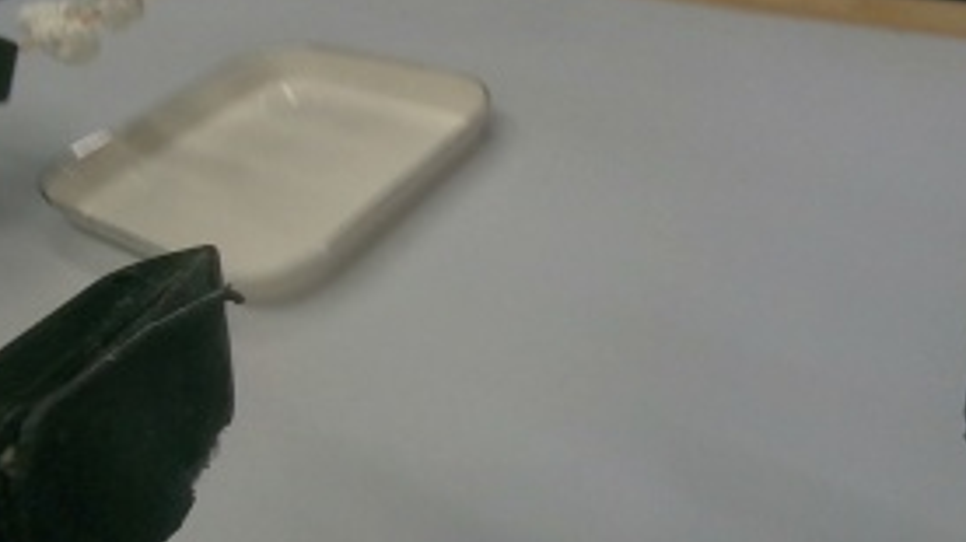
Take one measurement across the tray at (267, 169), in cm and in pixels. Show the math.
Actual size ≈ 15.4 cm
Edges: (131, 246), (452, 74)
Size in the image = √((452 − 131)² + (246 − 74)²) = 364 px
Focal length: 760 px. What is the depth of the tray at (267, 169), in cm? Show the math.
Distance from the camera = focal length × actual size ÷ size in the image = 760 × 15.4 ÷ 364 = 32.2 cm
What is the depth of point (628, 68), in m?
0.38
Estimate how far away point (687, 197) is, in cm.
29.1
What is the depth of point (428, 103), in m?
0.36
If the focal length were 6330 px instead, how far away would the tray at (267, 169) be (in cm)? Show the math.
Distance from the camera = focal length × actual size ÷ size in the image = 6330 × 15.4 ÷ 364 = 267.8 cm
